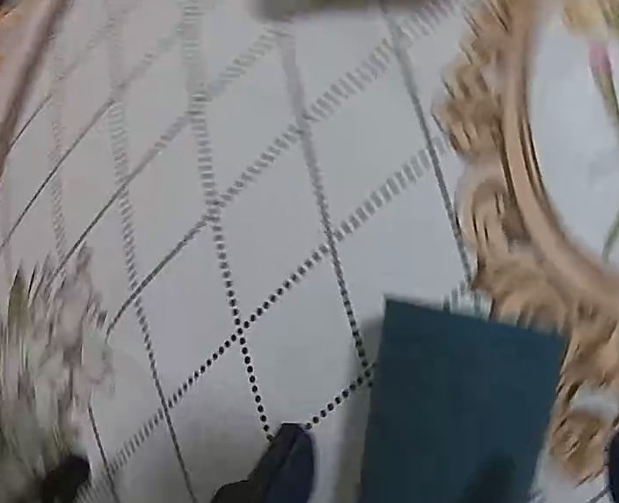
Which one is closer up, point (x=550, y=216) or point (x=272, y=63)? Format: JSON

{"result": "point (x=550, y=216)"}

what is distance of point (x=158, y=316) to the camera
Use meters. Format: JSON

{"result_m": 0.264}

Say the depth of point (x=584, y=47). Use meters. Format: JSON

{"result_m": 0.210}

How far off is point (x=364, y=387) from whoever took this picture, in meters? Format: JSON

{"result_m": 0.225}

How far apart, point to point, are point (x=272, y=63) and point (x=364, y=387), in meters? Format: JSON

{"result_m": 0.163}

